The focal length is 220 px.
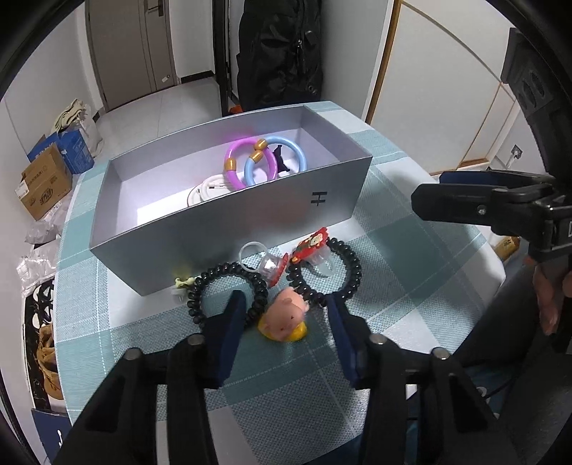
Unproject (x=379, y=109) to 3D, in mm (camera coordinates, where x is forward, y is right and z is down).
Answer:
(379, 202, -290)

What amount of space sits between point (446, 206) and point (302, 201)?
8.3 cm

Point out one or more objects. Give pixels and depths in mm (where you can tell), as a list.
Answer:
- blue bangle (297, 154)
- purple bangle (236, 161)
- red charm (311, 247): 133 mm
- white bangle (207, 190)
- clear ring (254, 250)
- grey box (215, 229): 118 mm

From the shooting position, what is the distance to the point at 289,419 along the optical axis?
0.10 meters

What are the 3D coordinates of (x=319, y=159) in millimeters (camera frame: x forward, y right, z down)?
(185, 31, -76)

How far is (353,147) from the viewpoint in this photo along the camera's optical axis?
0.14 metres

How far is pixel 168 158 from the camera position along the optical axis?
157mm

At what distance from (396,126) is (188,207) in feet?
1.79

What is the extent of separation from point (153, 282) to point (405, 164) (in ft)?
0.94

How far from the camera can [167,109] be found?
1.24 m

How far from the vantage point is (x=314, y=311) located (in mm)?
134

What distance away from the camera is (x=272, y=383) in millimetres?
108

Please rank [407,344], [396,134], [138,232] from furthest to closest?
[396,134] → [407,344] → [138,232]

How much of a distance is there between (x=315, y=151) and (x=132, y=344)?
214 mm

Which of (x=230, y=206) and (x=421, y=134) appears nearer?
(x=230, y=206)

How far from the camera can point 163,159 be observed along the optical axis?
0.15 meters

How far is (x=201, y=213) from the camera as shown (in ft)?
0.34

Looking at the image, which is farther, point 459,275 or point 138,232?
point 459,275
